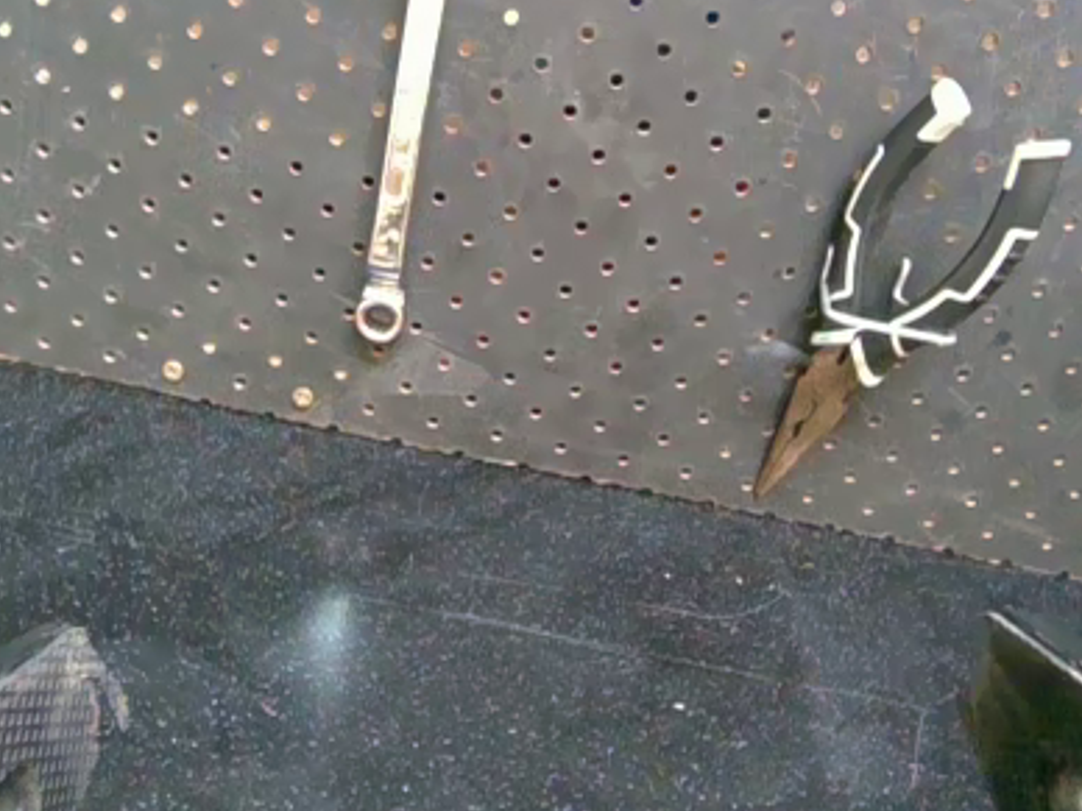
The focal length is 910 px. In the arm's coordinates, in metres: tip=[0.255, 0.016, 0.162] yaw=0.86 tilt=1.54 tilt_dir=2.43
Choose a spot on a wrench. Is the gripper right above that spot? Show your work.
Wrench: at (411, 90)
Going straight down, the gripper lands: below the image
Offset right in the image ≈ -0.051 m
Offset up in the image ≈ 0.239 m
Image right, in the arm's axes = (cos(yaw), sin(yaw)) = (cos(0.86), sin(0.86)) = (0.652, 0.758)
Image up, in the arm's axes = (-sin(yaw), cos(yaw)) = (-0.758, 0.652)
Move = offset right · image right + offset up · image up = -0.051 · (0.652, 0.758) + 0.239 · (-0.758, 0.652) = (-0.214, 0.117) m
New position = tip + move = (0.255, 0.016) + (-0.214, 0.117) = (0.041, 0.133) m
Distance to move = √((-0.214)² + 0.117²) = 0.244 m
Lined up (within 0.02 m)? 0.244 ≥ 0.02, so no
